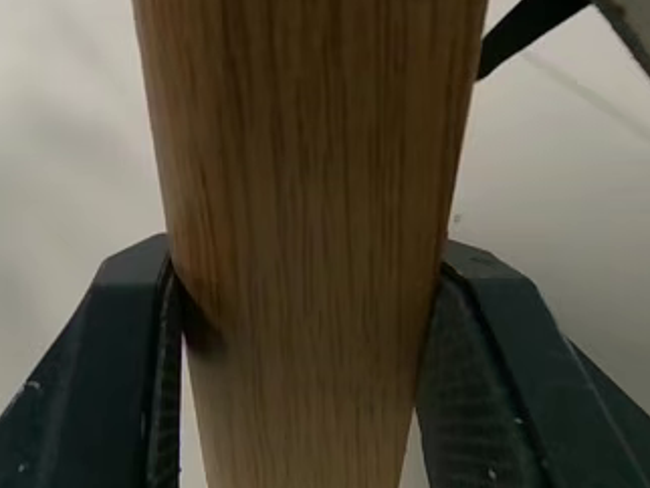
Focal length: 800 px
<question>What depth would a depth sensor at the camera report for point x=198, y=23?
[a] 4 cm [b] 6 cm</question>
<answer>b</answer>
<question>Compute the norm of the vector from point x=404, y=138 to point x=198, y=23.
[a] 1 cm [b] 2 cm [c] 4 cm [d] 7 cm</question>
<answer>b</answer>
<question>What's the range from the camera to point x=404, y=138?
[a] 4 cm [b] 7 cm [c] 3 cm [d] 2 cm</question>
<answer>b</answer>
